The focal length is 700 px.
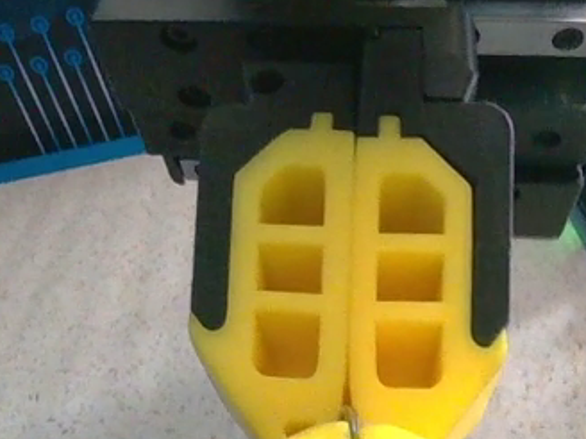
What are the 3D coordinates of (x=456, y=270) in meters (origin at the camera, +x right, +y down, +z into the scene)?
(0.026, 0.008, 0.108)

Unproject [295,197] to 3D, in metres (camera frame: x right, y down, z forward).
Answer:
(0.001, -0.004, 0.120)

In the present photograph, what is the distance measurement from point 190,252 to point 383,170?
1.425 ft

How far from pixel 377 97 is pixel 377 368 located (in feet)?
0.15

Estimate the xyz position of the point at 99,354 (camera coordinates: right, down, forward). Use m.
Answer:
(-0.125, 0.088, 0.464)

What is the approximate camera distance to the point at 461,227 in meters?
0.11

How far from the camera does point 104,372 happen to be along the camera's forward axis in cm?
44.7

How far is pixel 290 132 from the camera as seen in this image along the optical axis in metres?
0.12

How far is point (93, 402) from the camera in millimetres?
427

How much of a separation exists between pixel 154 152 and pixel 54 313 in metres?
0.39

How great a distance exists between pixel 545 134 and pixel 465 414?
0.07 metres

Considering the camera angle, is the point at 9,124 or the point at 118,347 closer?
the point at 118,347

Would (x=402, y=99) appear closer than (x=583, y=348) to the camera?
Yes

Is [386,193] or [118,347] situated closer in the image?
[386,193]

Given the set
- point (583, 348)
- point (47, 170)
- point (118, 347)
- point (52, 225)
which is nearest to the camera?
point (583, 348)

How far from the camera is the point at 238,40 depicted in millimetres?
127

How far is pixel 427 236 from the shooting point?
110 millimetres

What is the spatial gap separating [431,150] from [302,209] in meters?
0.02

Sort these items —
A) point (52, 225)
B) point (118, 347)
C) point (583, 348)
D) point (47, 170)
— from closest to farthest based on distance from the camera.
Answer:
1. point (583, 348)
2. point (118, 347)
3. point (52, 225)
4. point (47, 170)

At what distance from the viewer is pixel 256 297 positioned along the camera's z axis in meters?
0.11

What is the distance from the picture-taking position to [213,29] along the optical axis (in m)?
0.13

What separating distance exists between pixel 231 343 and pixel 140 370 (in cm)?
34.9

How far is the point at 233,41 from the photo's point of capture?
12.8cm
